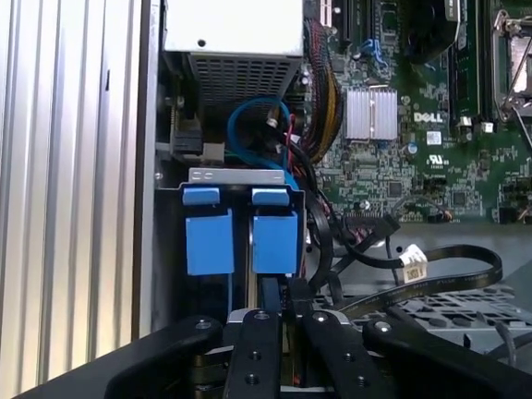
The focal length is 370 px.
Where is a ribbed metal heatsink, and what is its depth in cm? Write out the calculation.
Location: (370, 112)
Edge pixels: (371, 88), (371, 139)
Span in the image = 139 − 88 = 51 px
Actual span ≈ 4.3 cm
Depth = focal length × actual span ÷ span in the image = 370 × 4.3 ÷ 51 = 31.2 cm
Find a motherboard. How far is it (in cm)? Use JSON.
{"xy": [419, 139], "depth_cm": 31.5}
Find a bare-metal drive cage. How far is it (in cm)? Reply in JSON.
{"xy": [235, 176], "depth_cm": 16.9}
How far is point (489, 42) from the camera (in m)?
0.32
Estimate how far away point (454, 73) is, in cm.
31.3
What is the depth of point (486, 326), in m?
0.24
